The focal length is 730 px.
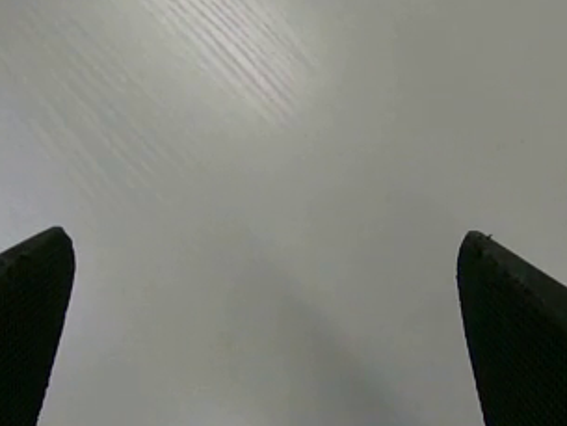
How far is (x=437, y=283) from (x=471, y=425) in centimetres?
7.3

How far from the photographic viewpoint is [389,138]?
14.03 inches

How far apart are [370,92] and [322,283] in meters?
0.10

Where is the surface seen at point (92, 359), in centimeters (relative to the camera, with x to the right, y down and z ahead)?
(-9.7, 7.4, 37.6)

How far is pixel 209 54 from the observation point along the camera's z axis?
357mm

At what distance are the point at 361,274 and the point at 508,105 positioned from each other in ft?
0.36

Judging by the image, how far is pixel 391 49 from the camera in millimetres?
352

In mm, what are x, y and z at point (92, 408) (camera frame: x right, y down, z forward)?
(-97, 98, 379)

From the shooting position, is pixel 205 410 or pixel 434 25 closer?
pixel 434 25

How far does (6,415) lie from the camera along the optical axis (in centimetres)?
11.8

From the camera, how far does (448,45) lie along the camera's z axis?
350mm

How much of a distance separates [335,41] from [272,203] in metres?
0.09

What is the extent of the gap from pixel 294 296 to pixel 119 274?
0.290 feet

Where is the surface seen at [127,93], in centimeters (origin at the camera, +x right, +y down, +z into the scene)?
(-7.8, -6.0, 36.1)

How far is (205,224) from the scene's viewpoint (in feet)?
1.20

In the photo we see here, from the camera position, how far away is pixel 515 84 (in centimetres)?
35.1

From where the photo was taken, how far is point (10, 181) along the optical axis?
36.9 centimetres

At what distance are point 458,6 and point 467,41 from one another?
18 mm

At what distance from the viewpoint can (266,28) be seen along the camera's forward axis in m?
0.35
